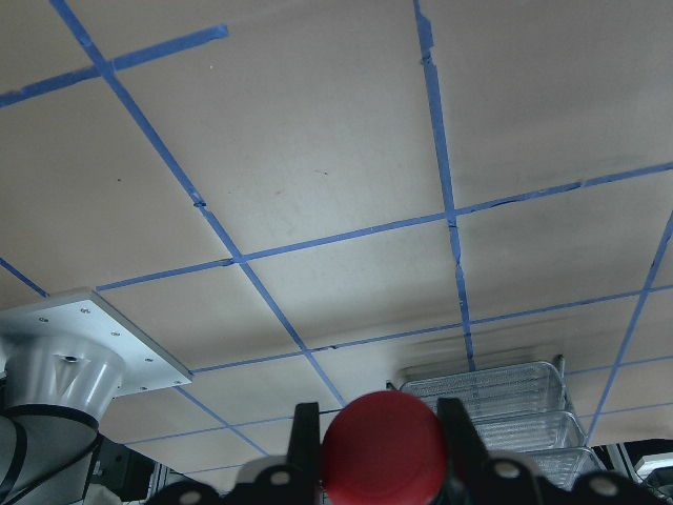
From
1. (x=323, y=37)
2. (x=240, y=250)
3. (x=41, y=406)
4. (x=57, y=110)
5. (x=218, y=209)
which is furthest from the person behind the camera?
(x=41, y=406)

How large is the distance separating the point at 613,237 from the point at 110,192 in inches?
21.33

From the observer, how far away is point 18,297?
58.9 cm

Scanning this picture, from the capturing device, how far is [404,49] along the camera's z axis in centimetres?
37.0

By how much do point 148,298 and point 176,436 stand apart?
0.498 m

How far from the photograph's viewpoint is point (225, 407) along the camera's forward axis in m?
0.887

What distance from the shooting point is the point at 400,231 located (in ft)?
1.750

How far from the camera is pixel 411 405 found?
14.7 cm

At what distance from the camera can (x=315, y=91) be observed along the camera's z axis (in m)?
0.393

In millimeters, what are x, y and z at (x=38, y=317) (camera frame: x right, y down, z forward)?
(-374, 78, 605)

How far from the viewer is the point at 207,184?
466 millimetres

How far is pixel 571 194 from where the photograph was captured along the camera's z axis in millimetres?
501

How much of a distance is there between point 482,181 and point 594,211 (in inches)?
5.61

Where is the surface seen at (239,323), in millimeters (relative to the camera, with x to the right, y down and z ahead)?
(-136, 94, 663)

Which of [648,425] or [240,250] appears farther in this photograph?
[648,425]

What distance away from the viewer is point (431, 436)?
0.141 metres

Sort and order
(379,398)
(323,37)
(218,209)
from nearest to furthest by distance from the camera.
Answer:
(379,398) → (323,37) → (218,209)

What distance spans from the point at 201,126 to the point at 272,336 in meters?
0.361

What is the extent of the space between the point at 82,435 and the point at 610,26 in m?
0.708

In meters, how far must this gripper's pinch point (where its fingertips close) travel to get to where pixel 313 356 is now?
0.598

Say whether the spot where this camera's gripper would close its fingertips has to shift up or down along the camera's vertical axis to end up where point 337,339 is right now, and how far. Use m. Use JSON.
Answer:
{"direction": "down", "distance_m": 0.066}

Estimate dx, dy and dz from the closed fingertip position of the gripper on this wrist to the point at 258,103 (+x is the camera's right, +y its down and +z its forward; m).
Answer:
(-0.079, -0.181, 0.239)

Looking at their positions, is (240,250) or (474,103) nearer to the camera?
(474,103)

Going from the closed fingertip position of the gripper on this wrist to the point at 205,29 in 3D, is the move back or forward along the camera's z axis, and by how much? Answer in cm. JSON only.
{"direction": "forward", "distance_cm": 19.0}

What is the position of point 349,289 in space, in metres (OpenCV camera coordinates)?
(0.013, 0.045, 0.615)

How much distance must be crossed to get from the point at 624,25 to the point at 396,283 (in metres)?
0.351
